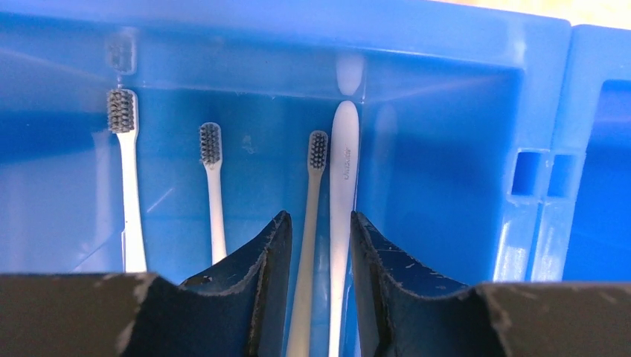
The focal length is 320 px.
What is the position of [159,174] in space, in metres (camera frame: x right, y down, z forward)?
(-0.083, -0.002, 0.165)

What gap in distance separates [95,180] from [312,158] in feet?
0.365

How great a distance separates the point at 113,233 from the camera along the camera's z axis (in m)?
0.169

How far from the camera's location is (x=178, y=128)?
0.530 ft

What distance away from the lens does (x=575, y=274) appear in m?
0.213

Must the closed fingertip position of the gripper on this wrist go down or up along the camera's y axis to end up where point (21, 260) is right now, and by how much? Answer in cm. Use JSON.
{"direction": "down", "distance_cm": 2.3}

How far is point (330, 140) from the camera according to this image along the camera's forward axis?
0.567ft

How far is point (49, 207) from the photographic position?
0.527 feet

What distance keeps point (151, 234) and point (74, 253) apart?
0.145 ft

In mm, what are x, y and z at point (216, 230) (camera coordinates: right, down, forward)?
(-56, 28, 171)

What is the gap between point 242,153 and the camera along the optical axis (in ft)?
0.555

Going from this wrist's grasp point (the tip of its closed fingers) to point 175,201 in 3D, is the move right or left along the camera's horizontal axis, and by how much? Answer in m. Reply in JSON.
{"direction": "left", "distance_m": 0.076}

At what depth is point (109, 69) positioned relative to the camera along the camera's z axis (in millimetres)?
144

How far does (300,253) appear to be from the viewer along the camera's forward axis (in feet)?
0.597

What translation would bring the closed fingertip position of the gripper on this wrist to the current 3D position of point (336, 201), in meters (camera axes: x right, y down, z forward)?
(0.009, -0.007, 0.025)

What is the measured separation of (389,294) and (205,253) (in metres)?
0.140

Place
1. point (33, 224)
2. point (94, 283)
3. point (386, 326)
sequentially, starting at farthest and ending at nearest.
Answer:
point (33, 224)
point (386, 326)
point (94, 283)

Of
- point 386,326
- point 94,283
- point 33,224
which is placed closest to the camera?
point 94,283

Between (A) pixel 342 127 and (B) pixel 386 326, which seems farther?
(A) pixel 342 127

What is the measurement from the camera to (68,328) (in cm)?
3.1

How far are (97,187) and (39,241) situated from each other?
42mm

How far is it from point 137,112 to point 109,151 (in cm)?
2.5

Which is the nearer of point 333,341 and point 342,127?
point 342,127

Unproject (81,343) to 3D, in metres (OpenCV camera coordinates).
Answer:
(-0.022, 0.015, 0.030)

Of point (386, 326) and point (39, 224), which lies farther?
point (39, 224)

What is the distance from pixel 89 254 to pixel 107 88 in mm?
89

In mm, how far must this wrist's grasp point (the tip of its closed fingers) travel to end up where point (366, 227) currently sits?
33
